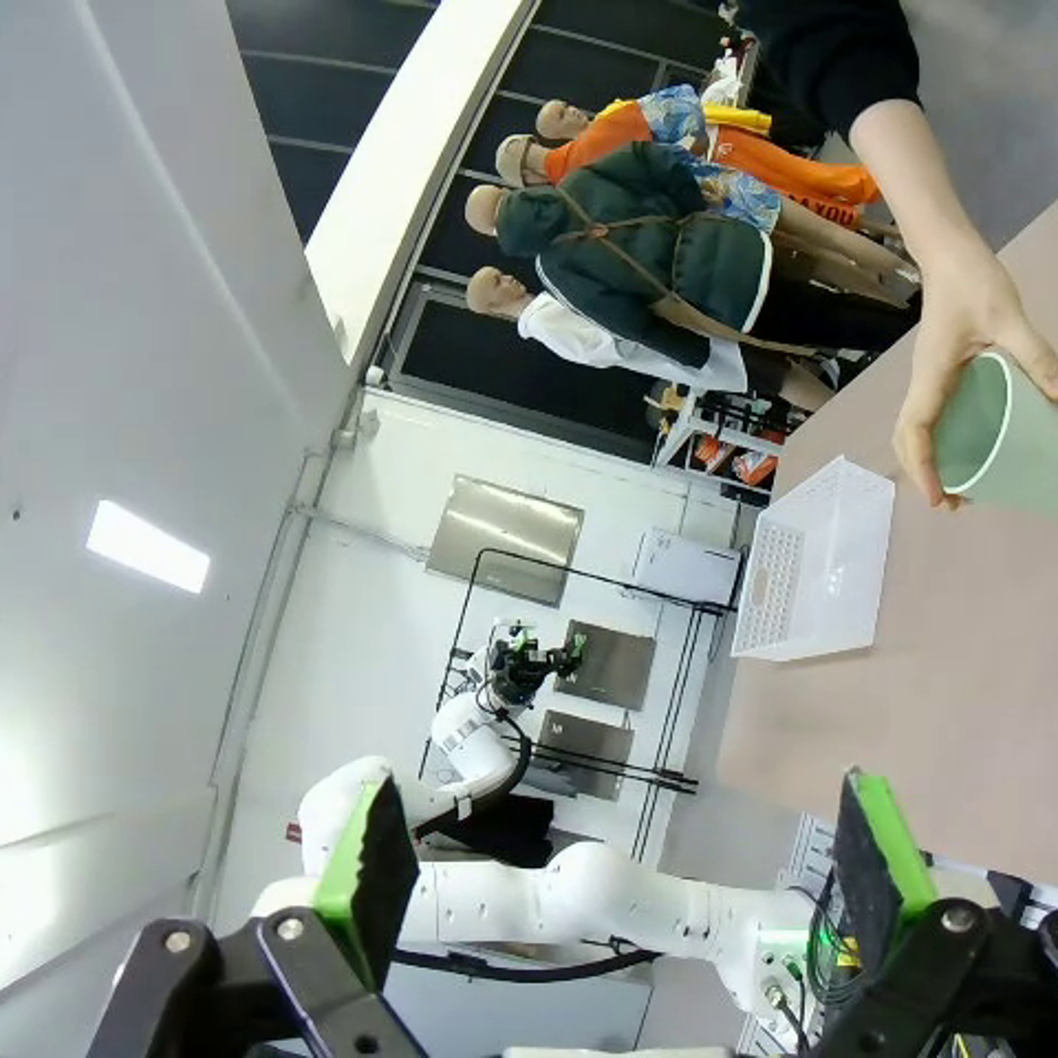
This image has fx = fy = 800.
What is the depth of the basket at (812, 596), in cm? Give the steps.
Actual size ≈ 22.7 cm
Edge pixels: (801, 654), (831, 463)
Size in the image = √((831 - 801)² + (654 - 463)²) = 193 px
Distance from the camera = focal length · actual size / size in the image = 800 · 22.7 / 193 = 94.1 cm
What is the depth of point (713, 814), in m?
3.58
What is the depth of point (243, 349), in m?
2.69
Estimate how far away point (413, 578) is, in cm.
410.0
